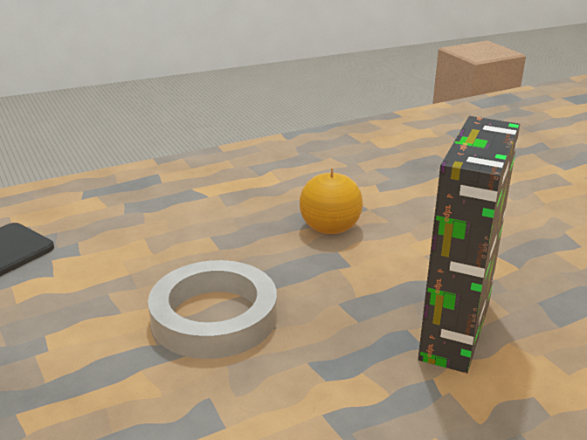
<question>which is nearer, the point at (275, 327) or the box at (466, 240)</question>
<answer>box at (466, 240)</answer>
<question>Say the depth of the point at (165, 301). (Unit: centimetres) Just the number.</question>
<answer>60.6</answer>
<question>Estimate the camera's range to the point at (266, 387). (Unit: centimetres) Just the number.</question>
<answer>54.9</answer>
